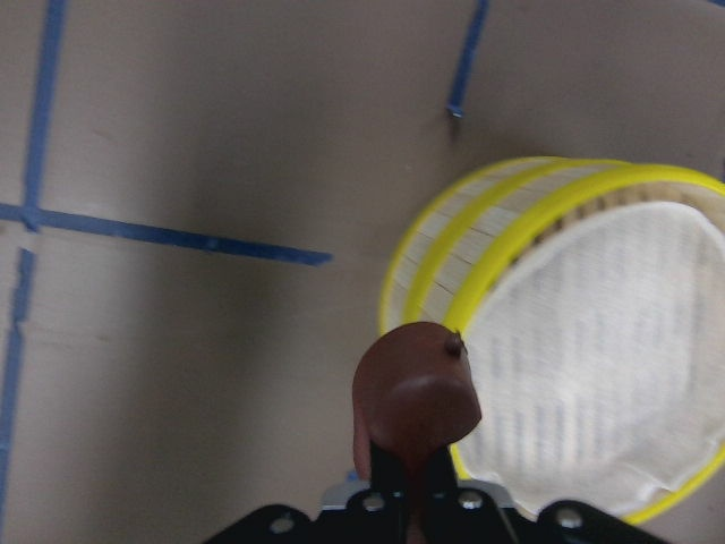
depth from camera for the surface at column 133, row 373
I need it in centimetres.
Maybe 35.3 centimetres.
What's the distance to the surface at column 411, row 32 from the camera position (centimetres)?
It's roughly 34.6 centimetres from the lens.
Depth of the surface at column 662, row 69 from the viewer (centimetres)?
The camera is 40.3 centimetres from the surface at column 662, row 69.
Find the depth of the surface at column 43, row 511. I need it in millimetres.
360 millimetres from the camera.
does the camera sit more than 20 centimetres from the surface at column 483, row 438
yes
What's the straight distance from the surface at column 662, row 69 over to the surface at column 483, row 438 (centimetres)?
About 31.2 centimetres.
